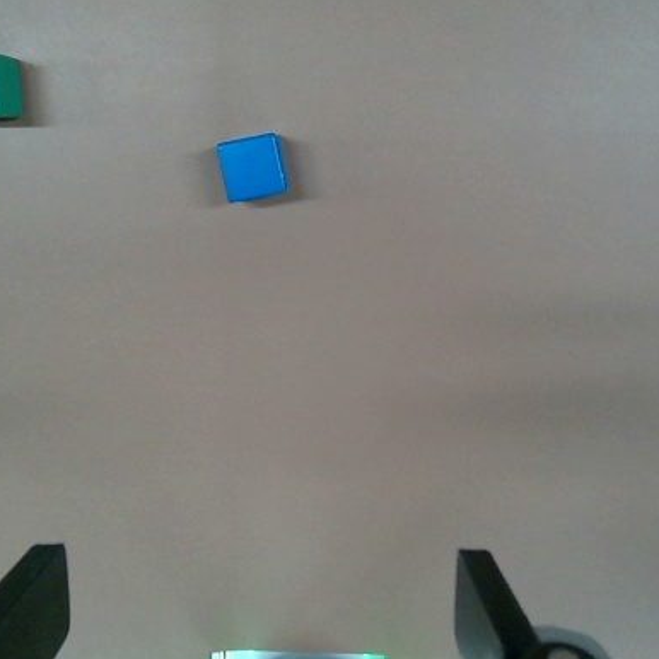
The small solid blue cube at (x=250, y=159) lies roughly 43.2cm from the fingertips.
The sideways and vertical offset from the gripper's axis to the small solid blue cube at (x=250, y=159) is 3.8cm to the left and 15.0cm up.
